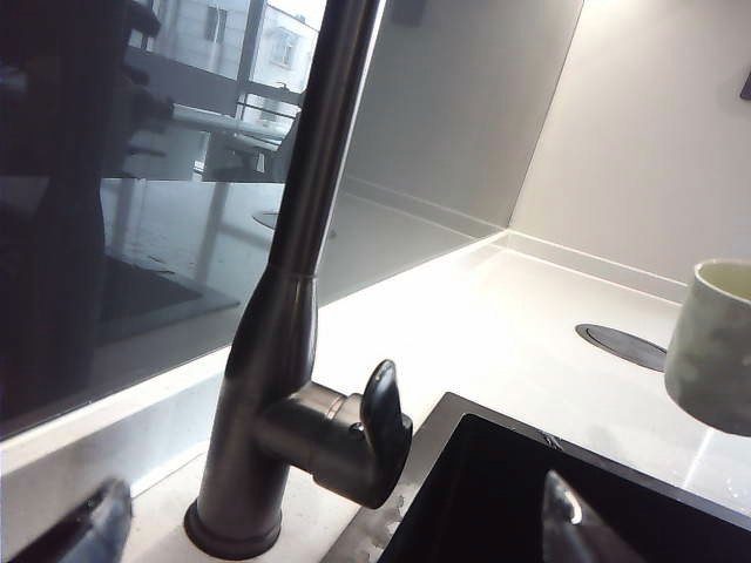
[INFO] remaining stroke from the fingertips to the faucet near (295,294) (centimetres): 13.9
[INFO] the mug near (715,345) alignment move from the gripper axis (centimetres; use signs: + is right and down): 22.8, 13.1
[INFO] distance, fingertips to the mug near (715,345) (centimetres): 34.9
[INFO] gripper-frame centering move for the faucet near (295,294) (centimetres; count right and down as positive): -3.2, 4.0
